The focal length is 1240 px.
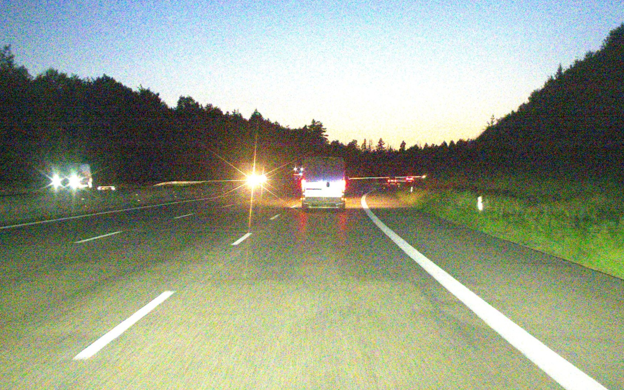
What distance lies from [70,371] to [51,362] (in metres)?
0.53

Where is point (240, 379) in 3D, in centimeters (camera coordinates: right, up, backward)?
(-55, -142, -965)

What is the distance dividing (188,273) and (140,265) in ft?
6.32

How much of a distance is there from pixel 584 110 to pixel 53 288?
65852 millimetres

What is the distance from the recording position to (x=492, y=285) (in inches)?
717

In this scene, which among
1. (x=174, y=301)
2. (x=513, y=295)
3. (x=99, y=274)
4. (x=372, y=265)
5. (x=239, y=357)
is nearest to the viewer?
(x=239, y=357)

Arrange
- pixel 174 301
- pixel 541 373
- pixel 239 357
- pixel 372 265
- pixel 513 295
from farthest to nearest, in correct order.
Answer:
pixel 372 265
pixel 513 295
pixel 174 301
pixel 239 357
pixel 541 373

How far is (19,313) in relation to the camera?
14043 mm

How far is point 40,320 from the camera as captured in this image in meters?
13.4

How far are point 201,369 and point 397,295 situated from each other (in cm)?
701

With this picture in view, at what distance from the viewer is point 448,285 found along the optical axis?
18137 millimetres

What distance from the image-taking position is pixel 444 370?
10189 millimetres

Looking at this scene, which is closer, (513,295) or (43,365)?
(43,365)

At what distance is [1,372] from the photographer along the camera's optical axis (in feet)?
32.7

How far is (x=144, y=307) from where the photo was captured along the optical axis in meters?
14.9

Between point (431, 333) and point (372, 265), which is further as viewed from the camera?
point (372, 265)

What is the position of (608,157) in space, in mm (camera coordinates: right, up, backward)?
(11944, 1520, -50026)

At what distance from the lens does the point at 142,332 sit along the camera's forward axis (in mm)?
12525

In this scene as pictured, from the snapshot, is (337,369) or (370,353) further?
(370,353)

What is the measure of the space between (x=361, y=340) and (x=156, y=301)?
4163 millimetres

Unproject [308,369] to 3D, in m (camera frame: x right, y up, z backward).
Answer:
(-0.03, -1.42, -10.18)

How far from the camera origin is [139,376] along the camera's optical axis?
32.1ft

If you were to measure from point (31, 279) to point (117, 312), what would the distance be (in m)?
4.83
